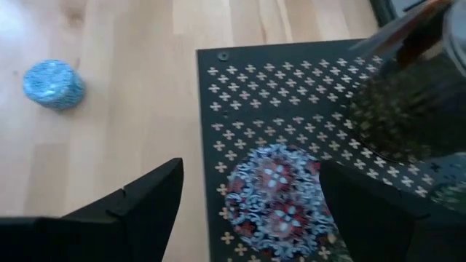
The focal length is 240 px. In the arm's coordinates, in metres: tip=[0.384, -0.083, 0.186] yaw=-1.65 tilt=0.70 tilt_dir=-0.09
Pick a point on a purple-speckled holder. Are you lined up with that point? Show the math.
Purple-speckled holder: pixel (280, 200)
Where the gripper would land if lowered vertically: (250, 177)
Offset right in the image: about 0.017 m
Offset up in the image: about -0.013 m
Image right, in the arm's axes = (cos(yaw), sin(yaw)) = (cos(-1.65), sin(-1.65)) = (-0.079, -0.997)
Image up, in the arm's axes = (-sin(yaw), cos(yaw)) = (0.997, -0.079)
Move = offset right * image right + offset up * image up = 0.017 * (-0.079, -0.997) + (-0.013) * (0.997, -0.079) = (-0.014, -0.016) m
Goal = tip + move = (0.384, -0.083) + (-0.014, -0.016) = (0.370, -0.099) m
Distance to move = sqrt((-0.014)^2 + (-0.016)^2) = 0.021 m
Lined up (within 0.02 m)? 0.021 >= 0.02, so no
